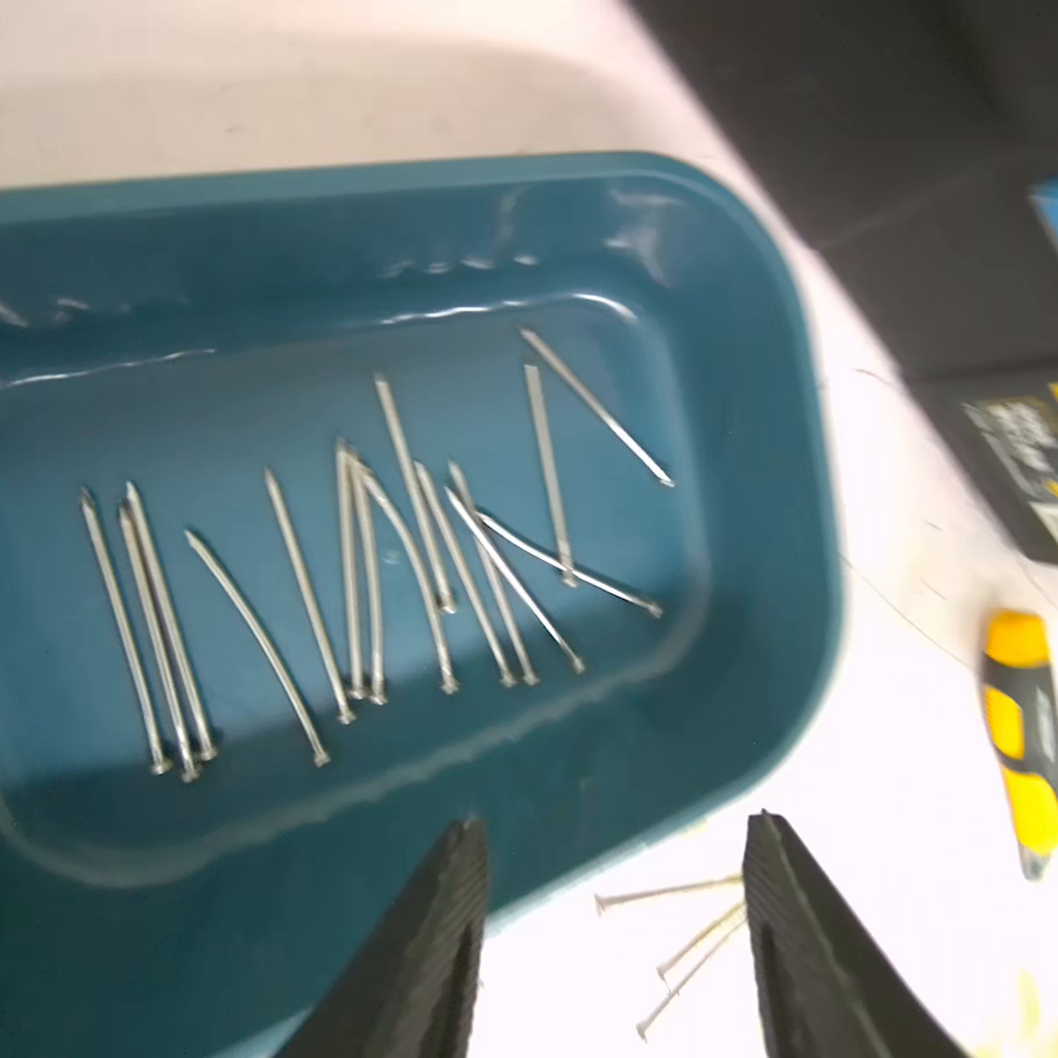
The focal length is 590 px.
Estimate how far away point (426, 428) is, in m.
0.188
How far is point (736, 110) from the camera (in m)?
0.205
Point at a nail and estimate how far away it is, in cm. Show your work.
Pixel: (318, 751)
Opposite edges: (198, 535), (327, 763)
Size in pixels = √((327 - 198)² + (763 - 535)²) = 262 px
Real size ≈ 7.3 cm
Depth = focal length × real size / size in pixels = 590 × 7.3 / 262 = 16.4 cm
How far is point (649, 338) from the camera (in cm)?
21.1
